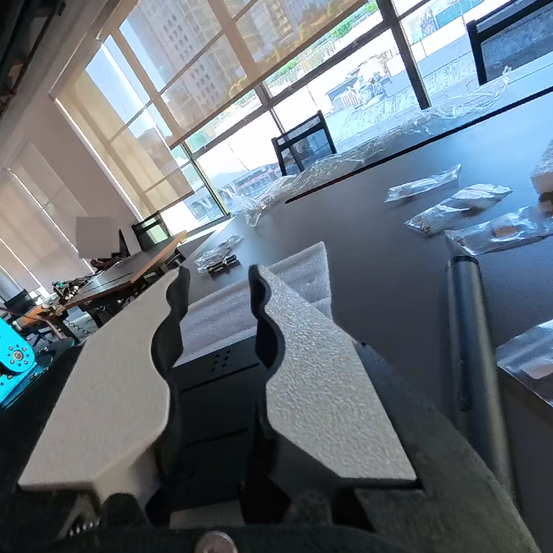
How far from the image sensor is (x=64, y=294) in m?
3.787

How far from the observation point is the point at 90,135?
15.733ft

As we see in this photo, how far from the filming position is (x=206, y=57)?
12.386 feet

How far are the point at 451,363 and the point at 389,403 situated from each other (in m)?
0.123

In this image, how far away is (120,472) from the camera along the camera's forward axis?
5.9cm

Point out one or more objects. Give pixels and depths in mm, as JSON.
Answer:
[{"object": "dark table", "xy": [401, 288], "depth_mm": 260}, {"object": "white foam sheet", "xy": [296, 273], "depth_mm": 360}]

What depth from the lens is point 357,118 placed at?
364.7cm

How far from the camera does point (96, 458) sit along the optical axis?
0.060 m

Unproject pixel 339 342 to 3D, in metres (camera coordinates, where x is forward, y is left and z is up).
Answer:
(0.097, -0.015, -0.018)

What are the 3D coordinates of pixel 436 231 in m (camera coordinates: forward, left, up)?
(0.303, -0.115, 0.031)

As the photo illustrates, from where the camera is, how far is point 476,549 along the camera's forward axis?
2.24 inches

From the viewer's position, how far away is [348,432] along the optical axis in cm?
7.2

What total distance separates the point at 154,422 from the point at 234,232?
0.593m
